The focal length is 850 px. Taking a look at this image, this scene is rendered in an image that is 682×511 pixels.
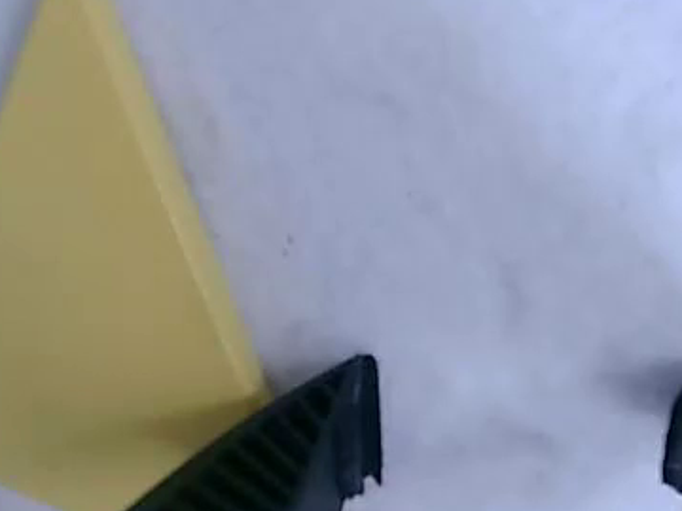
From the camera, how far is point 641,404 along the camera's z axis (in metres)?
0.127

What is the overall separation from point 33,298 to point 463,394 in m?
0.063

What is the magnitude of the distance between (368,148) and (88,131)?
3.7cm

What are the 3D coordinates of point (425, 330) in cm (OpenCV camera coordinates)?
(1.2, 1.1, 12.5)

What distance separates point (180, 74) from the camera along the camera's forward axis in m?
0.116

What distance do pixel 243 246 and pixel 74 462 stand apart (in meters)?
0.041

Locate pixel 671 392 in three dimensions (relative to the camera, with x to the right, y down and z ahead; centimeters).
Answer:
(5.0, 2.1, 12.6)

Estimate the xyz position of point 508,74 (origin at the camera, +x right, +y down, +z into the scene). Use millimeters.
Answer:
(23, -25, 115)

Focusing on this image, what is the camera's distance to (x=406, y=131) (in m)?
0.117

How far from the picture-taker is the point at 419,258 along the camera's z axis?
122mm

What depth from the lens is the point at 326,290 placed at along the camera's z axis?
0.124 meters

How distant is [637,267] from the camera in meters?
0.121

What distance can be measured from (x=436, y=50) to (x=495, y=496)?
2.71 inches

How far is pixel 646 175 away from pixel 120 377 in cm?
8.0

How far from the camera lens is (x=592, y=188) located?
0.118 m

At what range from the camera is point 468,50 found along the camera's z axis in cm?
11.4

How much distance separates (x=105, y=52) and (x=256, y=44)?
1.9 cm

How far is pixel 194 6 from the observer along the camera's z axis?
11.4 centimetres
